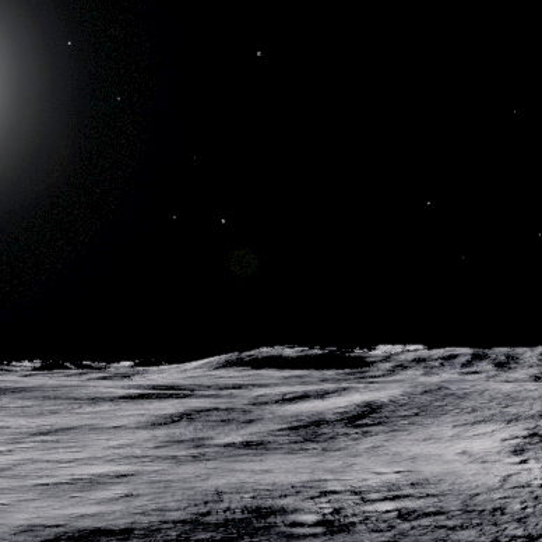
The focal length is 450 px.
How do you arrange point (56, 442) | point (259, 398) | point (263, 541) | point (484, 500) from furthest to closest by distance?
point (259, 398), point (56, 442), point (484, 500), point (263, 541)

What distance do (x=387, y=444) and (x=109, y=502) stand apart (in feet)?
68.1

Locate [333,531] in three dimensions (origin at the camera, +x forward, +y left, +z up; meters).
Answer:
(14.82, -2.24, -9.32)

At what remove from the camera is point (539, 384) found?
214 ft

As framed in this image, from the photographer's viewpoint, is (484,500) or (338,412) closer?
(484,500)

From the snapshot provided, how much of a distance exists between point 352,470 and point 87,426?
2500 centimetres

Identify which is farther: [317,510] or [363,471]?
[363,471]

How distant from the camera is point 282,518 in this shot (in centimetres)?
1604

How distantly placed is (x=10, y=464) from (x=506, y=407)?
4350 centimetres

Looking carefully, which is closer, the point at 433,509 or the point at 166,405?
the point at 433,509

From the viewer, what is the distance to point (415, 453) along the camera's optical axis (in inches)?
1103

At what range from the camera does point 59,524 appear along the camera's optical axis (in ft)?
49.5

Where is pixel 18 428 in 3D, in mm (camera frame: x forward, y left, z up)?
(38696, 20055, -13235)

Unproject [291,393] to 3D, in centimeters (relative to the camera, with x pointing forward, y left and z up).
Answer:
(6964, -364, -2002)

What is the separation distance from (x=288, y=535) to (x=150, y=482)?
8.72 m

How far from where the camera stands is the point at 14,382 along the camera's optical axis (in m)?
85.0

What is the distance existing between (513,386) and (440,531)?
58.9 m

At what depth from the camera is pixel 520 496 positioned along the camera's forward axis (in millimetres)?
18105

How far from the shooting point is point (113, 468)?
23411mm

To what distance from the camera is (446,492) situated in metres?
19.1

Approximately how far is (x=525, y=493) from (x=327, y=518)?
32.9 ft

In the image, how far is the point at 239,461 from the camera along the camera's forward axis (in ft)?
83.9

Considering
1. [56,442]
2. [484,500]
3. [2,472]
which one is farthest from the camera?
[56,442]
